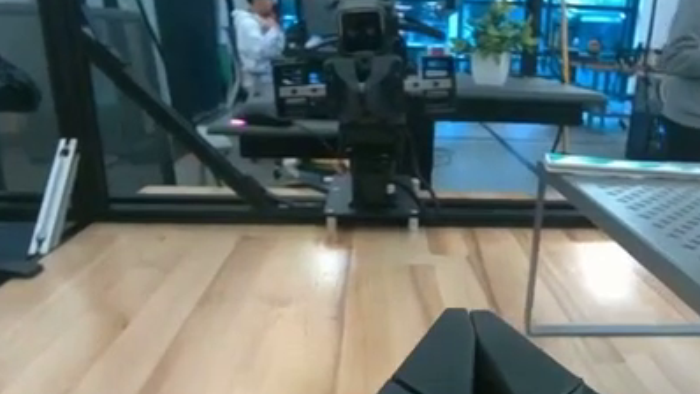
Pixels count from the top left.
What depth does the camera see the point at (560, 203) at? Answer in a sentence.
Relative to the camera, the point at (560, 203) sits at a depth of 81.1 cm.

Which one's further back, the point at (639, 176) or the point at (157, 189)? Answer in a sentence.
When the point at (639, 176) and the point at (157, 189) are compared by camera distance, the farther is the point at (157, 189).

Okay, the point at (516, 115) versus the point at (632, 372): which one's closer to the camera? Answer in a sentence.
Looking at the point at (516, 115) and the point at (632, 372), what sits nearer the lens is the point at (632, 372).

Which is farther from the spot the photo was taken from, the point at (0, 94) or the point at (400, 204)? Answer in a sentence.
Of the point at (0, 94) and the point at (400, 204), the one with the larger depth is the point at (0, 94).

Estimate, in the real 3D scene, the distance from the point at (639, 176) to the point at (157, 189). Answer in a sentence.
Measured in 3D, the distance from the point at (639, 176) to the point at (157, 189) is 73.0 cm.

Using depth, how far is the point at (632, 372) from the point at (400, 204)? Answer in a sentence.
The distance of the point at (632, 372) from the point at (400, 204) is about 40.3 cm.

